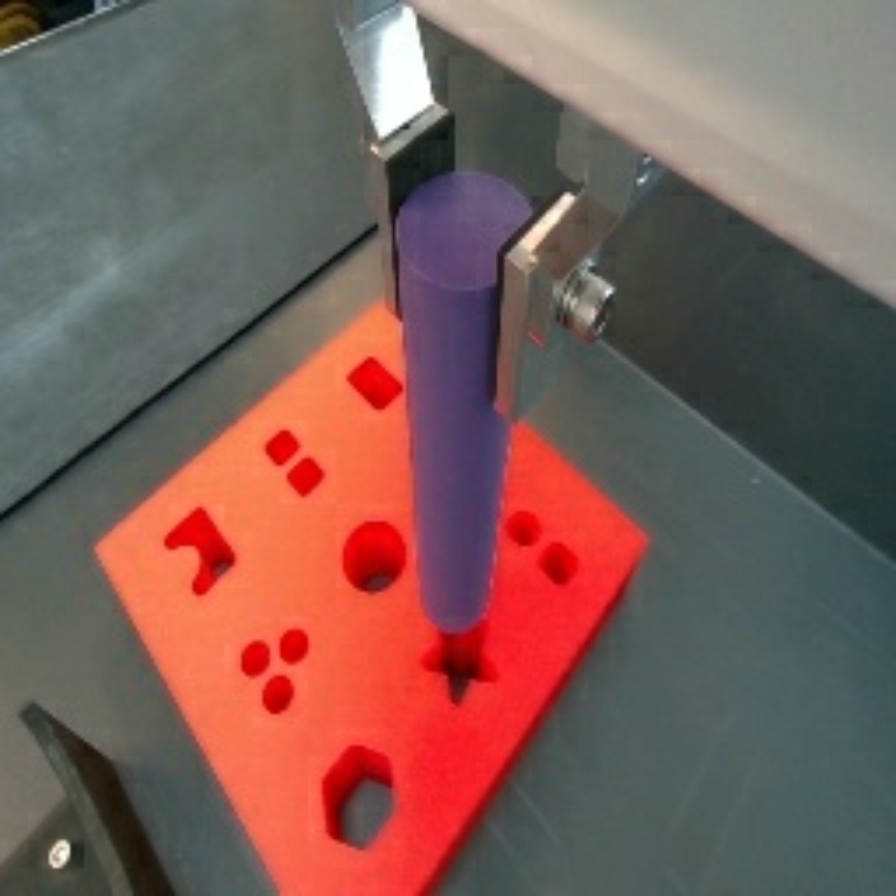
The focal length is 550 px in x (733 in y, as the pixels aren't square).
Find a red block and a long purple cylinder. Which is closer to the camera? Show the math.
Red block: pixel (271, 582), depth ≈ 29.8 cm
Long purple cylinder: pixel (453, 232), depth ≈ 12.2 cm
Comparison: 12.2 < 29.8
Closer to the camera: long purple cylinder
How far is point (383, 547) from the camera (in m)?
0.327
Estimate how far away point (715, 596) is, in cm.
34.7
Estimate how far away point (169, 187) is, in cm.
43.8
